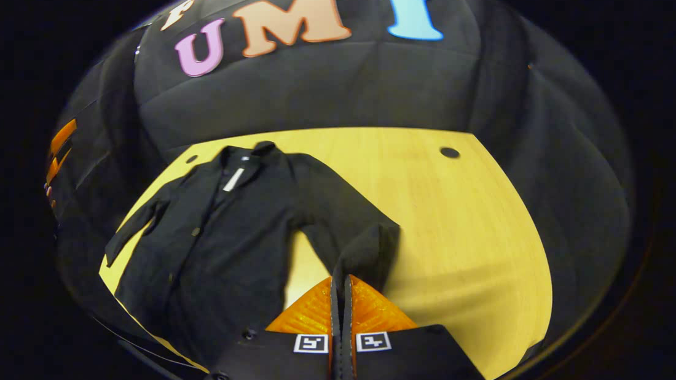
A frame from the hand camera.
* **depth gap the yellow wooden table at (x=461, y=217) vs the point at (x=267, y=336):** 256 mm
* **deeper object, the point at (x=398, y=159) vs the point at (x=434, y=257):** the point at (x=398, y=159)
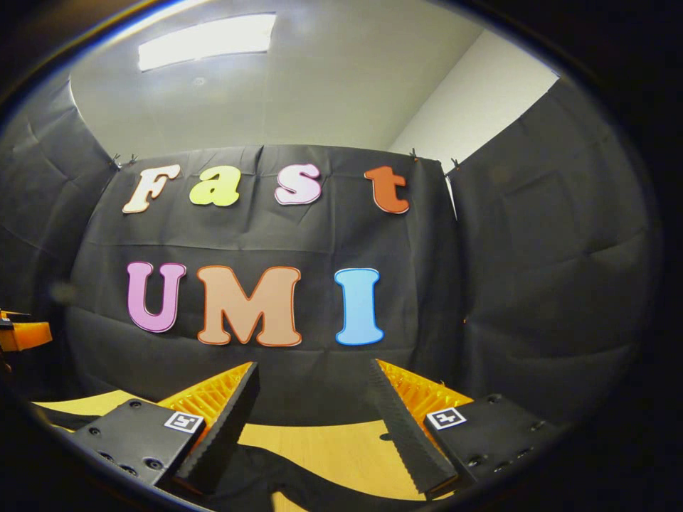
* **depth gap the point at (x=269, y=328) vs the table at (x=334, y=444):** 259 mm
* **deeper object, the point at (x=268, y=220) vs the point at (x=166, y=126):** the point at (x=166, y=126)
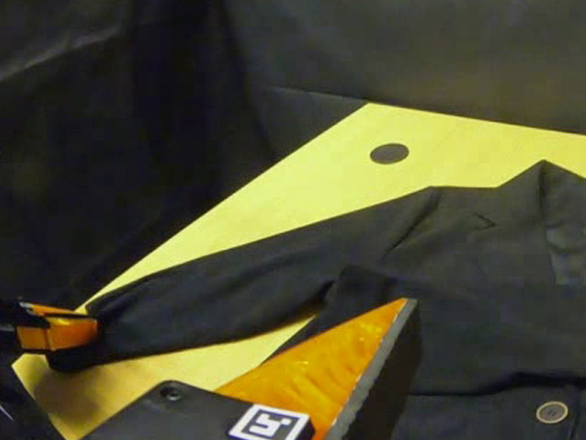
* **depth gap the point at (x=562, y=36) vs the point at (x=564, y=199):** 89 mm
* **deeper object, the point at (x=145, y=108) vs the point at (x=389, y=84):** the point at (x=145, y=108)
